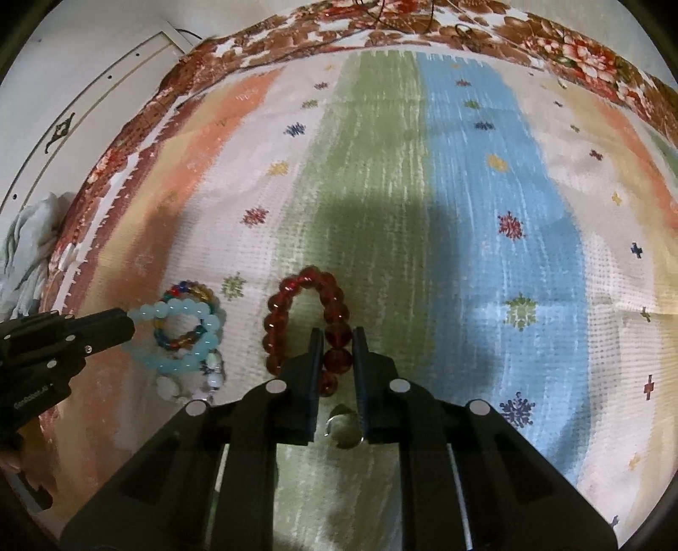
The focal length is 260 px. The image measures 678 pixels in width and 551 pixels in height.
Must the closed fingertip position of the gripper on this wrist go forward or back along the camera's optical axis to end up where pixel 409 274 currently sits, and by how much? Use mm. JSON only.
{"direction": "forward", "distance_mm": 22}

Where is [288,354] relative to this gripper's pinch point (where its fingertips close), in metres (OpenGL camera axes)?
(-0.031, -0.011, -0.018)

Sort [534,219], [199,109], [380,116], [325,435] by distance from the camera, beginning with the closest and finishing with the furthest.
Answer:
1. [325,435]
2. [534,219]
3. [380,116]
4. [199,109]

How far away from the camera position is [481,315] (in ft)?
0.427

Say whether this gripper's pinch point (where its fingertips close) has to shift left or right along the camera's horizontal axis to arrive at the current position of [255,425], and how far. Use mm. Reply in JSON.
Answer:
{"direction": "left", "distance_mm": 24}

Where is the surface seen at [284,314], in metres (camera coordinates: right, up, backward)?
(-0.031, -0.023, -0.146)

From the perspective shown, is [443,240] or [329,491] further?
[443,240]

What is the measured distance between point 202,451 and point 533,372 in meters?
0.156

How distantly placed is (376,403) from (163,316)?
0.184 meters

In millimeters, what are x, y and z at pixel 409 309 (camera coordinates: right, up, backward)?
(40, -20, -143)

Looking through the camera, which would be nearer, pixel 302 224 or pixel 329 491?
pixel 329 491

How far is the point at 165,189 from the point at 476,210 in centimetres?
33.2

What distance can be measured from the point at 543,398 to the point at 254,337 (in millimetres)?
179

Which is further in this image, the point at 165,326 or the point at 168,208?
the point at 168,208

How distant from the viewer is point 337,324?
0.131m

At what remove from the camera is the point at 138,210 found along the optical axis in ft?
0.853

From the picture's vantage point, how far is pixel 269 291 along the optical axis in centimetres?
16.6

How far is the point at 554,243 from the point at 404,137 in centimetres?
15.3

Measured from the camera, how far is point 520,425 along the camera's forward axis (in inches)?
3.84

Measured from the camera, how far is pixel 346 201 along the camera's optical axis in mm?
185

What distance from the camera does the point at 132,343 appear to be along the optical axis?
0.172 meters

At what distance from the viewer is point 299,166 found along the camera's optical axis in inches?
8.41

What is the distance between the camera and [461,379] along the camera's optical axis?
119mm

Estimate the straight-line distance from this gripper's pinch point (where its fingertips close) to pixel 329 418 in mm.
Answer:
42

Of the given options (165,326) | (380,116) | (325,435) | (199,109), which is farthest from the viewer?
(199,109)

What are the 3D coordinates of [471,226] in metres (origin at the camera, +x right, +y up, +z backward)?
(0.087, 0.032, -0.154)

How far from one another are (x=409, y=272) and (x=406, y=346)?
4.4 cm
